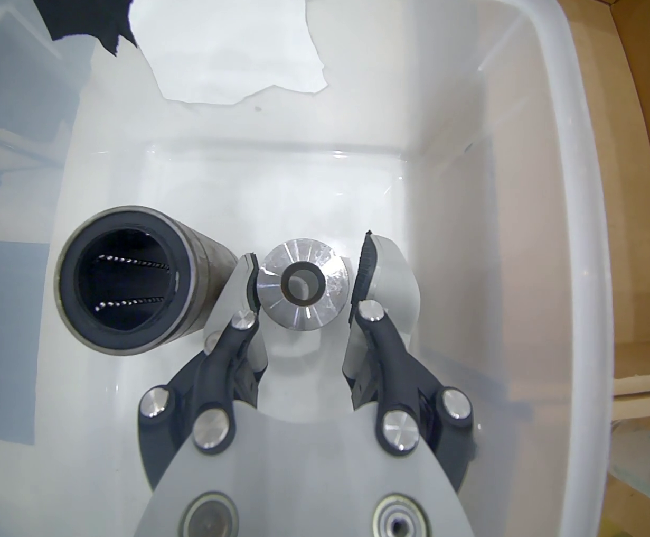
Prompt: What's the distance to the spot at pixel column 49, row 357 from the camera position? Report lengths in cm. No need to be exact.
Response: 14 cm

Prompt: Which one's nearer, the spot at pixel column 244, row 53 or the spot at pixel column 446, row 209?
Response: the spot at pixel column 244, row 53

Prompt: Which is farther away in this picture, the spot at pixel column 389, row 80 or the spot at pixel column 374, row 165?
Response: the spot at pixel column 374, row 165

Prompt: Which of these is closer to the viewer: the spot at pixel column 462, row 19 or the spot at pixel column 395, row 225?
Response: the spot at pixel column 462, row 19

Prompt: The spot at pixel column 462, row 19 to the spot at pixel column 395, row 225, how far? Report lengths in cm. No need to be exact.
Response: 10 cm

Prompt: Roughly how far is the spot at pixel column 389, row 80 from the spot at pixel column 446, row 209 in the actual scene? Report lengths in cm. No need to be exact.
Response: 7 cm

